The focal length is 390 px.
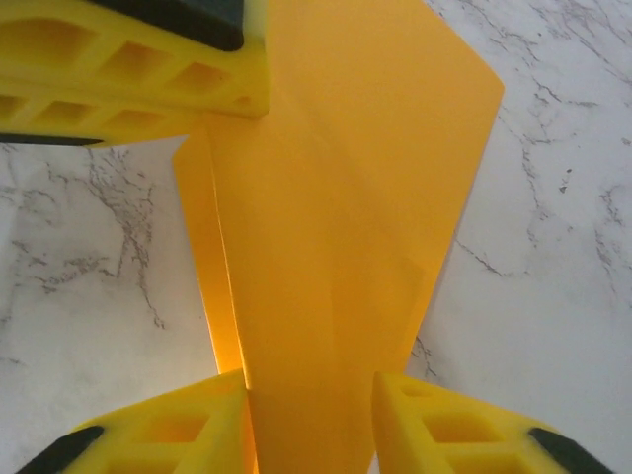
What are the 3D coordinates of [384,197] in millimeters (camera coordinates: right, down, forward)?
(21, -13, 121)

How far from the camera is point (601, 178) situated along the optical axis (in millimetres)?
155

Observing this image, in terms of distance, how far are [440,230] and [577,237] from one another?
0.180 feet

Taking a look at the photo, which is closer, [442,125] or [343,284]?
[343,284]

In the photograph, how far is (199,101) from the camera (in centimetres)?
7.1

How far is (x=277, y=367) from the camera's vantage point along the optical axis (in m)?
0.089

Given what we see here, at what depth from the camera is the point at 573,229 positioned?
0.143 m

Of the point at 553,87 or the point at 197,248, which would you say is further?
the point at 553,87

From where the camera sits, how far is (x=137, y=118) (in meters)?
0.073

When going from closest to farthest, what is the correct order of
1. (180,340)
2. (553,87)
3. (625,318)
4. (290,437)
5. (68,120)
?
(68,120) < (290,437) < (180,340) < (625,318) < (553,87)

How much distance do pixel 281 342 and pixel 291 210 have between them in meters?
0.032

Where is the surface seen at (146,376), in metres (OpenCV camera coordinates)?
(-0.047, 0.038, 0.107)

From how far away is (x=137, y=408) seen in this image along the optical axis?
0.231 feet

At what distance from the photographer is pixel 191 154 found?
0.432ft

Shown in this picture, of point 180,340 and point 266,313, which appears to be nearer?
point 266,313

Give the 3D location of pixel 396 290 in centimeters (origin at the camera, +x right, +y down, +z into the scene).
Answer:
(2.4, 1.5, 11.4)

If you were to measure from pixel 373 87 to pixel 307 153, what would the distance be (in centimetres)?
4.5

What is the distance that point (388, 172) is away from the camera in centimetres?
12.4

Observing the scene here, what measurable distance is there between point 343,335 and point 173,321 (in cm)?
5.0

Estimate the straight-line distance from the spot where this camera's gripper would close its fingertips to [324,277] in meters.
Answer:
0.027

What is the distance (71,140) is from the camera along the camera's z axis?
0.250ft

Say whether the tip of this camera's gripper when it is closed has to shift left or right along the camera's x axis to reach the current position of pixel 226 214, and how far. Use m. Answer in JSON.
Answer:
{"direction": "left", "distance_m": 0.021}

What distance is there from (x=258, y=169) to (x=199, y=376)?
0.198 ft

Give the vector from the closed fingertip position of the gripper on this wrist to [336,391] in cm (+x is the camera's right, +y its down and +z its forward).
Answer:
(0.4, 0.1, 0.3)

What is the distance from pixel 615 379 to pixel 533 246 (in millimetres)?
48

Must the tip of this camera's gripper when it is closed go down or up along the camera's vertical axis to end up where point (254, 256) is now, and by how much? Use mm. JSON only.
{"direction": "up", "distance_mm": 32}

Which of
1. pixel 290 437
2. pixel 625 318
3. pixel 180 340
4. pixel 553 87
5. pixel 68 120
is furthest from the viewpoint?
pixel 553 87
